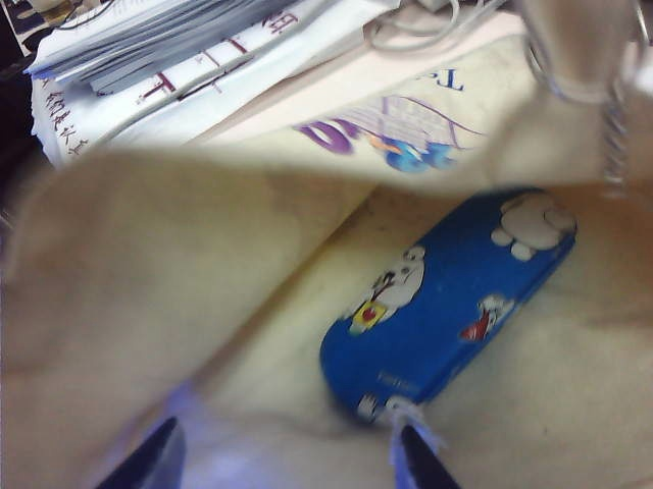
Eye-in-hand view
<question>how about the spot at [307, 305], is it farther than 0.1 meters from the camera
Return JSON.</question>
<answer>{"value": true}</answer>
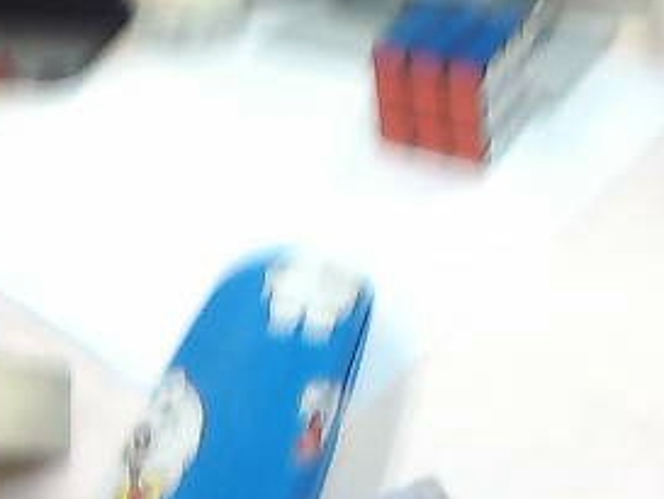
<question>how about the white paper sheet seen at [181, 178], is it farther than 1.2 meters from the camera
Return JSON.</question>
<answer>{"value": false}</answer>
